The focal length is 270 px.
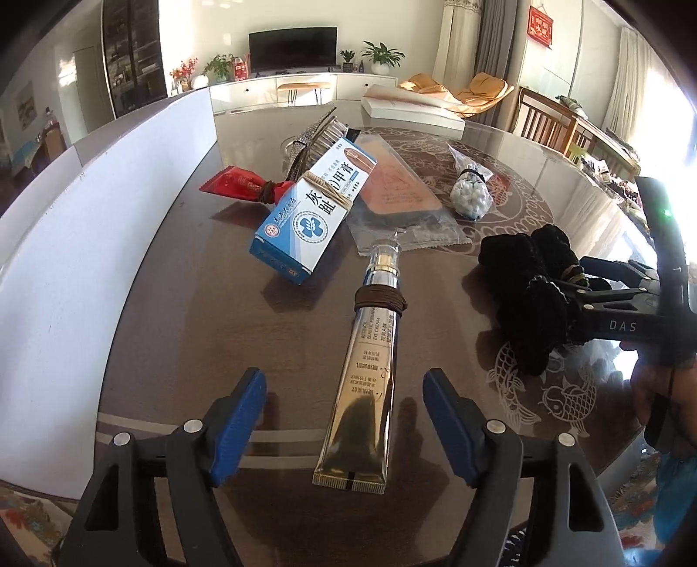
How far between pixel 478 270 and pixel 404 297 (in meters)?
0.073

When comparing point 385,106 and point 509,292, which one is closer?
point 509,292

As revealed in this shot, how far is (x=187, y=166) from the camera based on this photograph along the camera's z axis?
26.5cm

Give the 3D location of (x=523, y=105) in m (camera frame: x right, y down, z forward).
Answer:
(1.608, -1.739, 1.472)

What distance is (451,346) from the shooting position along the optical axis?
15.2 cm

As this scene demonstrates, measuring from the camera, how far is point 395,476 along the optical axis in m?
0.109

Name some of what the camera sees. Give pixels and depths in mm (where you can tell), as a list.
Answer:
- white-and-blue box (312, 208): 171 mm
- red wall hanging (540, 26)
- gold tube (364, 374): 101 mm

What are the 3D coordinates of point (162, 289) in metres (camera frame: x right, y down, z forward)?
(-0.134, -0.010, 0.170)

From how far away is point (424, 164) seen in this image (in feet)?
0.989

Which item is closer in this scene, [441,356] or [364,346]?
[364,346]

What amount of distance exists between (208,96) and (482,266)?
43.8cm

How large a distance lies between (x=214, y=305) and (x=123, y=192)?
128mm

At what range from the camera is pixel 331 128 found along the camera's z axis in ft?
0.691

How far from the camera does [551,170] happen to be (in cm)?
40.0

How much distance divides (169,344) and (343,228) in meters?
0.155

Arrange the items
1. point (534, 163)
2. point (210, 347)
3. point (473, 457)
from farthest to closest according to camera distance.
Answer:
point (534, 163), point (210, 347), point (473, 457)

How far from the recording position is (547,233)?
0.529 feet

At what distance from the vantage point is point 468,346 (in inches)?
5.98
